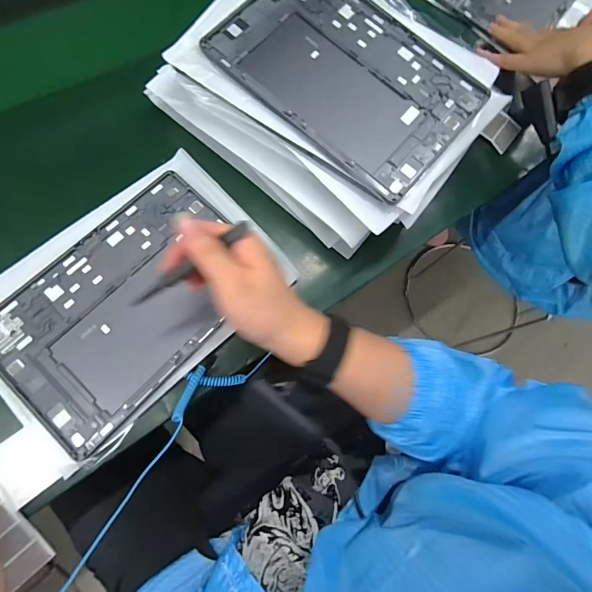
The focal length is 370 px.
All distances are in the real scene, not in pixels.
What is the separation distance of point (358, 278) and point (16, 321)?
0.351 m

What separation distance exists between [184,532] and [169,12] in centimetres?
67.1

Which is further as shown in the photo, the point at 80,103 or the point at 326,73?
the point at 80,103

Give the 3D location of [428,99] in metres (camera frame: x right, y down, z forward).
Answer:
(0.136, -0.203, 0.375)

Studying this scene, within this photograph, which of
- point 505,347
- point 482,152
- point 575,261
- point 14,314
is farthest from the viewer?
point 505,347

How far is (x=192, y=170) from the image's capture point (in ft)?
1.359

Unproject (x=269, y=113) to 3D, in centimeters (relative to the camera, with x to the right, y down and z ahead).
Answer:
(-2.6, -18.2, 36.0)

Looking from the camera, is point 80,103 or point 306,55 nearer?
point 306,55

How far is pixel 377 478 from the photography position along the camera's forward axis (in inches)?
15.21

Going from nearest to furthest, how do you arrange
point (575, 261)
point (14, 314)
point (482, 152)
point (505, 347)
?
point (14, 314)
point (575, 261)
point (482, 152)
point (505, 347)

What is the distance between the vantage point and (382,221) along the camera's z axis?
360 millimetres

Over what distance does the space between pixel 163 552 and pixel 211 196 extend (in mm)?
429

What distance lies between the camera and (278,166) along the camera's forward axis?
385mm

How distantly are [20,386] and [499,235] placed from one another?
2.445 ft

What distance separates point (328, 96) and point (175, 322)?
0.900 ft

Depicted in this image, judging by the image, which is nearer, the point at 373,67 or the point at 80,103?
the point at 373,67

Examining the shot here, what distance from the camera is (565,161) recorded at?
407 mm

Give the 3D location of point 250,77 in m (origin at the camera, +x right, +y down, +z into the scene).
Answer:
(-0.046, -0.220, 0.364)

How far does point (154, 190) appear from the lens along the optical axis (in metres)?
0.409

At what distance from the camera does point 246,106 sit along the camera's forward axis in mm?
361

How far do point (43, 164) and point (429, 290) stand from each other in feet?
3.448

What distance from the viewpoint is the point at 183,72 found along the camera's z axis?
1.166ft

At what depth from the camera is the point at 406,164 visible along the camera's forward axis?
36.1 cm
